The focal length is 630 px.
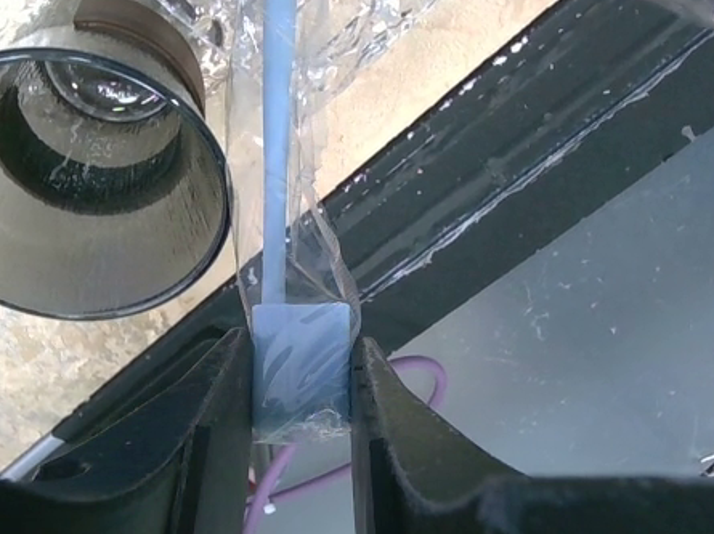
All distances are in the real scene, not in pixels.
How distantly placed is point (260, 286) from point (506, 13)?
0.618 ft

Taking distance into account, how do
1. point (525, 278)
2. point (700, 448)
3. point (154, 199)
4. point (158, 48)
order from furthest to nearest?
point (700, 448) → point (525, 278) → point (154, 199) → point (158, 48)

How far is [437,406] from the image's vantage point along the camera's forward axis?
0.42 m

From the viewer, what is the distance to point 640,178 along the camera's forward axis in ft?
1.09

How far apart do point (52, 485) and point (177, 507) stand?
0.53 inches

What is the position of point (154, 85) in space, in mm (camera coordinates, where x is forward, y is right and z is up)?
(143, -47, 42)

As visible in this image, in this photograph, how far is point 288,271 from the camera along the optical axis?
14.6 centimetres

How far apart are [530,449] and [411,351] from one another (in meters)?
0.16

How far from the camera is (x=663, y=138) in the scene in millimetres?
319

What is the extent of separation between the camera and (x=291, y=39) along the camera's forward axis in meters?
0.15

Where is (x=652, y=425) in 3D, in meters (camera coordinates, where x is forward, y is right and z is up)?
(0.498, 0.230, -0.123)

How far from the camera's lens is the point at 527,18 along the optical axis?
270mm

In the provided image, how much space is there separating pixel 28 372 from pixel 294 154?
0.892 ft

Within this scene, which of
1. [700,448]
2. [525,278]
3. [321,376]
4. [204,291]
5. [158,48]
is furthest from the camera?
[700,448]

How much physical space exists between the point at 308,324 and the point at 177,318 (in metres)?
0.23

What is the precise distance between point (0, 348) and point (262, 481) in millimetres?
196

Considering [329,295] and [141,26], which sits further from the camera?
[141,26]

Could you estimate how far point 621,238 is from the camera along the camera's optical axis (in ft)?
1.18

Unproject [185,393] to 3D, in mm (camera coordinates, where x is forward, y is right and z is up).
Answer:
(99, -27, -20)

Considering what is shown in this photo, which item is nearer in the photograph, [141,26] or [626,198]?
[141,26]

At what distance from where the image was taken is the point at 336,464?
0.45 meters

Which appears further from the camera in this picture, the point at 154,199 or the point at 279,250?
the point at 154,199

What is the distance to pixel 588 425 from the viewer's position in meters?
0.48
